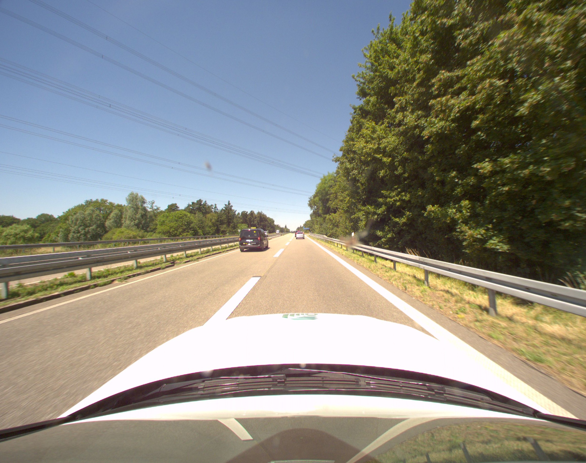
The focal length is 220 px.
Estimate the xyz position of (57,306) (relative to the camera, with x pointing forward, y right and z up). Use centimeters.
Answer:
(473, -519, -162)

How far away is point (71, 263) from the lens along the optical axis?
6.26m

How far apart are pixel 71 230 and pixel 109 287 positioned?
296ft

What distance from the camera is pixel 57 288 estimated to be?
19.5 feet

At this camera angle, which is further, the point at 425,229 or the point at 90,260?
the point at 425,229

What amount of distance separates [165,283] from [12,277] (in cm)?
309

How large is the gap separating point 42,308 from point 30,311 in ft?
0.54

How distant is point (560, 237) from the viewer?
18.3 ft

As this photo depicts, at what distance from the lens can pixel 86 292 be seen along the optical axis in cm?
595

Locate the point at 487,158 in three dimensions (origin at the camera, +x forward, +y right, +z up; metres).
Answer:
(6.24, 5.41, 2.01)

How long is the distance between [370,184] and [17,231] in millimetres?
71986

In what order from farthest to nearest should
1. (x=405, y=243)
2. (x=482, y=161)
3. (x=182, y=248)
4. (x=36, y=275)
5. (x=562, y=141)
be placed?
(x=182, y=248) → (x=405, y=243) → (x=482, y=161) → (x=36, y=275) → (x=562, y=141)

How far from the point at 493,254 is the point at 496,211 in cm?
120

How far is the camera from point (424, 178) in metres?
8.96

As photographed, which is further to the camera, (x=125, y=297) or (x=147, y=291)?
(x=147, y=291)

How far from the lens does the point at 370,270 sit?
27.2ft

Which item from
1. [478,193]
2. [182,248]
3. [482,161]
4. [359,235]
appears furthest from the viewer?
[359,235]

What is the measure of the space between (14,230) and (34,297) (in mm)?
69248

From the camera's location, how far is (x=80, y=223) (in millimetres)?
69482

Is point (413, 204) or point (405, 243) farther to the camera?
point (405, 243)

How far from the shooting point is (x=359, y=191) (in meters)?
14.3

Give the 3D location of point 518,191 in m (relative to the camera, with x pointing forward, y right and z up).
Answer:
(5.45, 5.51, 0.95)

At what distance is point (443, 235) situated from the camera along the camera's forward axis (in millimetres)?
8591
